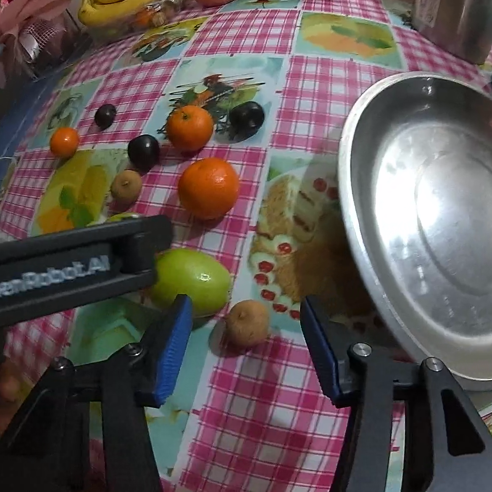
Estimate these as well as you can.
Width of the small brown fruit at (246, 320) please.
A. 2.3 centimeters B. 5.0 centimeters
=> A
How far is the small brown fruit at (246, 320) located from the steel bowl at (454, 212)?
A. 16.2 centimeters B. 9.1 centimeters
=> A
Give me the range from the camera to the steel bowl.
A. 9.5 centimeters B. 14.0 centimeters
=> B
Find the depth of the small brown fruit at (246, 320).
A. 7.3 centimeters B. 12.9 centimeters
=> B
